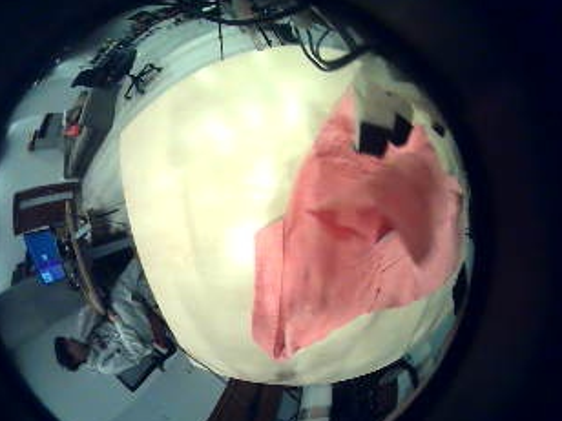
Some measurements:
does pixel x=185, y=319 sit closer to the lens than pixel x=170, y=347 does
Yes or no?
yes
What's the distance from my viewpoint to pixel x=185, y=323?
Estimated at 7.4 in.
what depth is pixel x=322, y=154 at
Around 6.1 in.
how far away is pixel x=228, y=259 from the camera in this shot
Approximately 7.0 in.
Is the separation between pixel x=212, y=263 and the camera under 10 in? Yes or no?
yes
the camera and pixel x=216, y=343 more than 20 in apart? Yes or no?
no
Pixel x=212, y=263 to pixel x=216, y=343, how far?
8.6 in or so.
